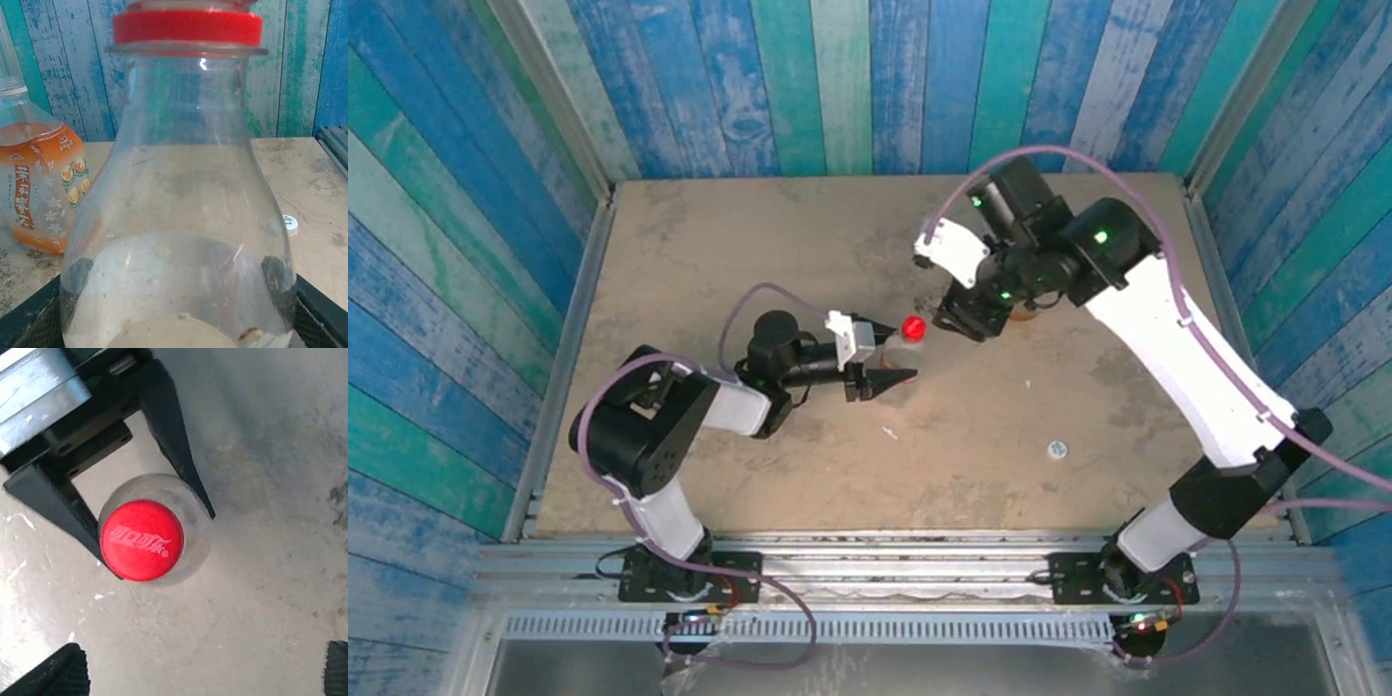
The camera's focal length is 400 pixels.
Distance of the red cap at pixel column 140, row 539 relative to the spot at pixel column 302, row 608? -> Measured point to point, the spot at pixel column 302, row 608 and the red cap at pixel column 140, row 539 are 0.285 m apart.
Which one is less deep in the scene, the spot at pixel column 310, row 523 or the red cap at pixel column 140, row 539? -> Weighing the spot at pixel column 310, row 523 against the red cap at pixel column 140, row 539 for camera distance, the nearer is the red cap at pixel column 140, row 539.
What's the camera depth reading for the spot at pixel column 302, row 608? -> The spot at pixel column 302, row 608 appears at a camera distance of 0.383 m.
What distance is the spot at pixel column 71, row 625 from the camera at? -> The spot at pixel column 71, row 625 is at a depth of 0.379 m.
